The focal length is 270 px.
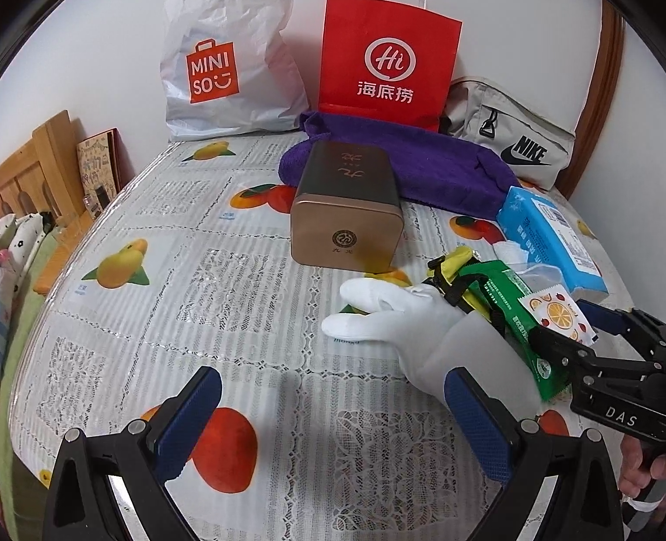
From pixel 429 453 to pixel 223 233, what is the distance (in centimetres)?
24.3

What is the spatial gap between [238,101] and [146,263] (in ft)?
0.93

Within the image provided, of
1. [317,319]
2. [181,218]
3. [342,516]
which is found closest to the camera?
[342,516]

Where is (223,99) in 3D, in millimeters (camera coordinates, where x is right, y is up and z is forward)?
(-163, 262, 323)

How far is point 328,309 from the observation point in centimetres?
19.2

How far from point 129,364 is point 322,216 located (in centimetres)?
17.5

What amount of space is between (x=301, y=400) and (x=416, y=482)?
3.46 inches

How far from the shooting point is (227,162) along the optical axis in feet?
1.09

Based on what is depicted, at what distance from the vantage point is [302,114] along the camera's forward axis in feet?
1.23

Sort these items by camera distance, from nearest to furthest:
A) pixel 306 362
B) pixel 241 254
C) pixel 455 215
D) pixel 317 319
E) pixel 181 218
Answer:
1. pixel 306 362
2. pixel 317 319
3. pixel 241 254
4. pixel 181 218
5. pixel 455 215

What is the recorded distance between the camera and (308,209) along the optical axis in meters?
0.18

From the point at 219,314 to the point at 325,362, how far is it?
0.268 feet

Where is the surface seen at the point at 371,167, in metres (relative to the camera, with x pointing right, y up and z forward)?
(0.033, 0.089, 0.218)

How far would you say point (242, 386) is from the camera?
147 mm

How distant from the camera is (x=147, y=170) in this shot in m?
0.32

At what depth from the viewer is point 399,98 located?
0.39 meters

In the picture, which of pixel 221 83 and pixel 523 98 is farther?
pixel 523 98

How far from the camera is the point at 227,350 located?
0.16m

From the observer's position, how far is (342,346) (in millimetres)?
173

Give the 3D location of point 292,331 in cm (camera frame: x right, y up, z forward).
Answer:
(-2.7, -4.1, 17.6)

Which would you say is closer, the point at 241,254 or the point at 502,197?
the point at 241,254

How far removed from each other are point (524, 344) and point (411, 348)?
3.31 inches

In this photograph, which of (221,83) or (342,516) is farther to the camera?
(221,83)
